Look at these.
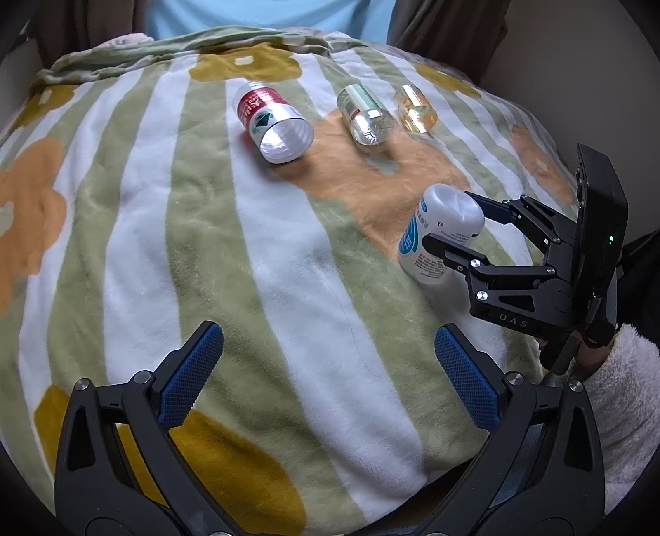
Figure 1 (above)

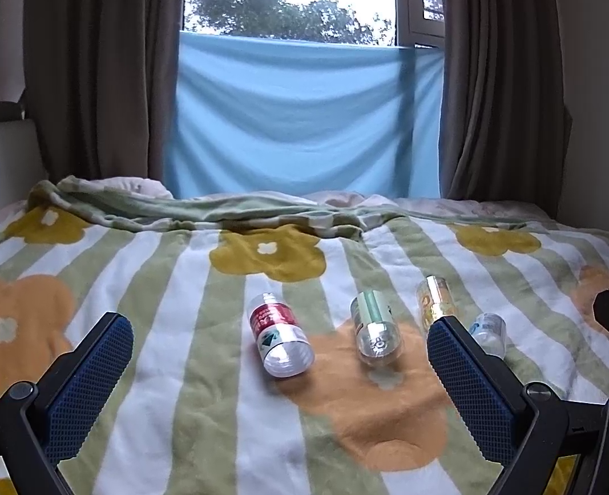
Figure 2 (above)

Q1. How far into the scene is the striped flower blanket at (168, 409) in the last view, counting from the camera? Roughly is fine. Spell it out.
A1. Thirteen inches.

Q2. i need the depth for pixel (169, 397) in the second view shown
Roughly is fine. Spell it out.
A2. Fourteen inches.

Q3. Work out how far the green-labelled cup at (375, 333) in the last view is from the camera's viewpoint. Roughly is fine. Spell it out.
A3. Seventeen inches.

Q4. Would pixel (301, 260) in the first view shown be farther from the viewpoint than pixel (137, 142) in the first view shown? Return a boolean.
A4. False

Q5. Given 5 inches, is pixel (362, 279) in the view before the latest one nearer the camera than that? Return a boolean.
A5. False

